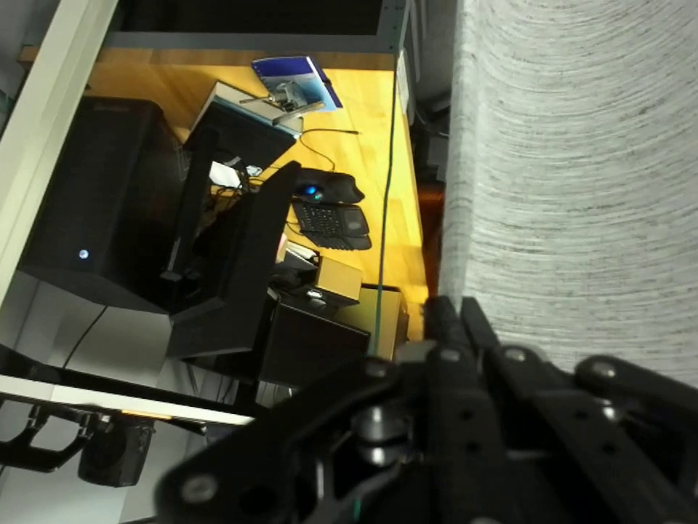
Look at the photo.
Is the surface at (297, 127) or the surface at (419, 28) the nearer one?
the surface at (297, 127)
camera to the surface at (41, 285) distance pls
about 170.7 centimetres
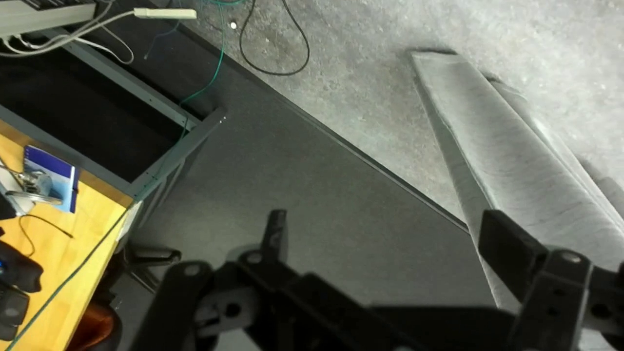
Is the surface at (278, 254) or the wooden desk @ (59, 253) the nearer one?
the surface at (278, 254)
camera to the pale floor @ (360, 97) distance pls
about 158.7 centimetres
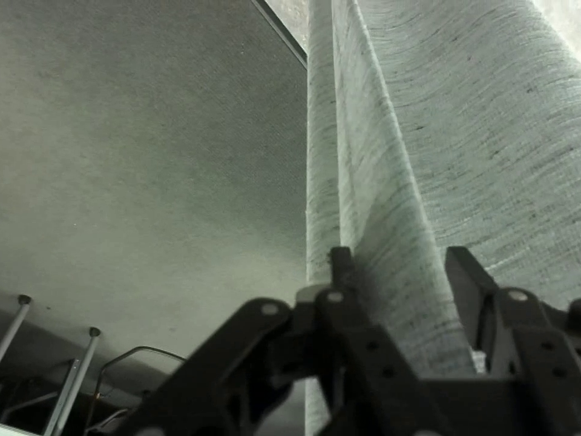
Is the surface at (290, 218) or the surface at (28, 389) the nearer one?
the surface at (290, 218)
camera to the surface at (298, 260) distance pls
about 238.3 centimetres
